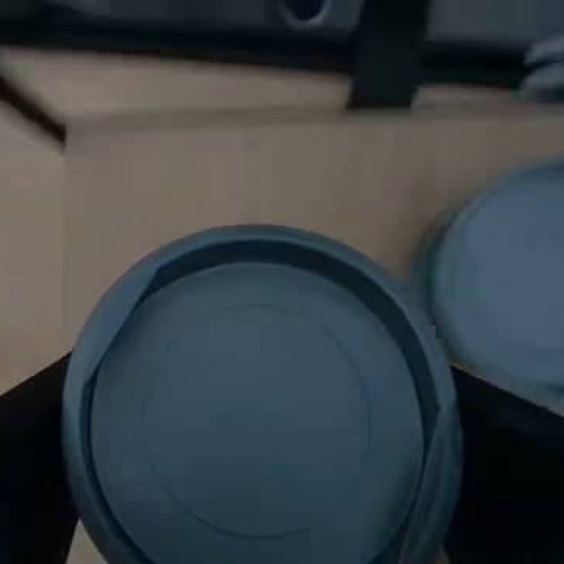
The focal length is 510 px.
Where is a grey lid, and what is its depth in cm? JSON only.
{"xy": [260, 423], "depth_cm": 8.4}
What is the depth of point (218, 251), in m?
0.09
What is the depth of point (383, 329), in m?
0.09
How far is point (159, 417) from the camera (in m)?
0.08
